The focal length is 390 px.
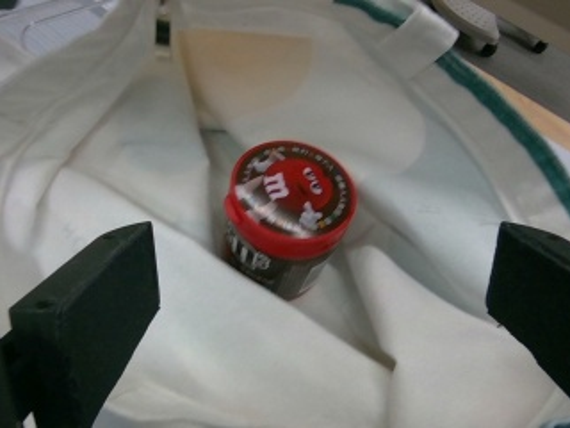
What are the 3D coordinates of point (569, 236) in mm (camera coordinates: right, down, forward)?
(142, 11, 189)

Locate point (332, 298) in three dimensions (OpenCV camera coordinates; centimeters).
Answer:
(2.9, 5.2, 23.9)

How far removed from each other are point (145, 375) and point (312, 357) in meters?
0.076

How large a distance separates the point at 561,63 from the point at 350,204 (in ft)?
7.187

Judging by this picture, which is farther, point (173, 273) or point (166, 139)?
point (166, 139)

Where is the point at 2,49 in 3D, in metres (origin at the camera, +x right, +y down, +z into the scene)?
(-0.226, -0.132, 0.311)

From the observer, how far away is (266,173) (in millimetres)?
191

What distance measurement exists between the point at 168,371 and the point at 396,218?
14.2 centimetres

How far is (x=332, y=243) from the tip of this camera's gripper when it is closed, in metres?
0.076

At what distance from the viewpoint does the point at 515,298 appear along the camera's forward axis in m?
0.084

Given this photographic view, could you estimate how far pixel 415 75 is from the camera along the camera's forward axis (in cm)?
18.6

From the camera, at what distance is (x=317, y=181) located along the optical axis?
7.64 inches

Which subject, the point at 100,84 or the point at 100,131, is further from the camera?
the point at 100,131

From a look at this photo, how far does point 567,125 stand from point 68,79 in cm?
50.7

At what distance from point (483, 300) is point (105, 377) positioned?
0.609 ft

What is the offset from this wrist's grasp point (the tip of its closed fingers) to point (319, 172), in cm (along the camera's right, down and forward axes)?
(0.8, -2.8, 8.6)

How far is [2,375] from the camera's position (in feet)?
0.172

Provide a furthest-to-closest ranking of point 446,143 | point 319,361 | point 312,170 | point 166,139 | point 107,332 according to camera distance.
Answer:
point 166,139, point 446,143, point 312,170, point 319,361, point 107,332

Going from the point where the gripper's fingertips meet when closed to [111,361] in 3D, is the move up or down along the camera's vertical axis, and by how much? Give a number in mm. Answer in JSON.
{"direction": "down", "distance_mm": 21}

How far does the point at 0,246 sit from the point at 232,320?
12.8cm

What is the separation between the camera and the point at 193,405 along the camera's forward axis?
0.552 feet

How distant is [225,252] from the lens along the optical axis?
0.713 ft

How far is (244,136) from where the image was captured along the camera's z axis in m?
0.265

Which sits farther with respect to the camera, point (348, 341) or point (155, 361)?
point (348, 341)

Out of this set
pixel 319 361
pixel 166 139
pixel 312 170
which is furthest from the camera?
pixel 166 139

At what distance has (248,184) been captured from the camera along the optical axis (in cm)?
18.7

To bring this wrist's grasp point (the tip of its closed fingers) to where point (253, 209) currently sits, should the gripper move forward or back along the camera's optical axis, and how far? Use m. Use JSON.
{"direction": "forward", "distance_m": 0.067}
